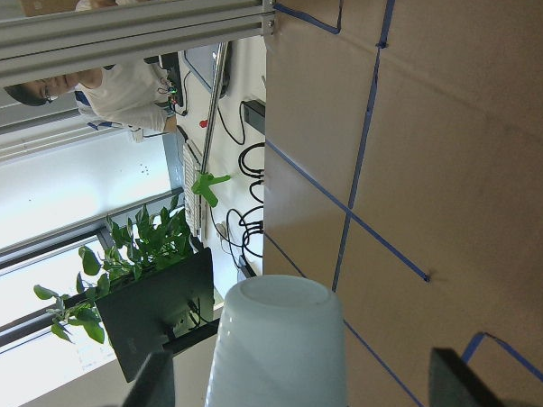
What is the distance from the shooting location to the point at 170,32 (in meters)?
0.542

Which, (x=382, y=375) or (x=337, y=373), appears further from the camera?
(x=382, y=375)

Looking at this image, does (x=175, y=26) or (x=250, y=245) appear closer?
(x=175, y=26)

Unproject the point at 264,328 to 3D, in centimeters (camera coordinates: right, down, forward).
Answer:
(-0.2, 4.0, 13.5)

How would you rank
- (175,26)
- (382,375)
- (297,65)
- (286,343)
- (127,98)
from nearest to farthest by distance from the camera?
1. (286,343)
2. (175,26)
3. (297,65)
4. (382,375)
5. (127,98)

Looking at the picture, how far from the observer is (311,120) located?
641 mm

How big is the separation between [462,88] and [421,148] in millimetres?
85

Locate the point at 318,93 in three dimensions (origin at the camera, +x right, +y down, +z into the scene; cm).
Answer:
(6.8, -15.8, 60.3)

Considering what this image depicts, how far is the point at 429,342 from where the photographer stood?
1.927 feet

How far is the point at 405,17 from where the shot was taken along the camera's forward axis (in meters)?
0.439

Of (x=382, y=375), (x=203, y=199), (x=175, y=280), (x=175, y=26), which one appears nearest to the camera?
(x=175, y=26)

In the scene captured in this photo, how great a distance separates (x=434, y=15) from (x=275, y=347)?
0.393 m

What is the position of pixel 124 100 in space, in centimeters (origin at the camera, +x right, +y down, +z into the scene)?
(-55.0, -38.8, 157.4)

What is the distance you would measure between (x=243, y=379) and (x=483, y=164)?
0.375 metres

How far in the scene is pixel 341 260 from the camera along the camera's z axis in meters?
0.709

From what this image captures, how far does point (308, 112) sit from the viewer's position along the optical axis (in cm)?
63.8

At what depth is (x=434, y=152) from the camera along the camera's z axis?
0.467 meters

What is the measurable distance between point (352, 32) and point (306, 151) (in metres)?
0.216

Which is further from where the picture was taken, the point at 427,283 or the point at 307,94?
the point at 307,94

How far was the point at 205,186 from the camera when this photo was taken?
45.50 inches

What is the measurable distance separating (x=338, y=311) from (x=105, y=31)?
1.582 feet

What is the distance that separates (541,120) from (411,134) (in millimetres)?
144

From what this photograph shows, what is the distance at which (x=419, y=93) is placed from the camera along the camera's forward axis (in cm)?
45.6
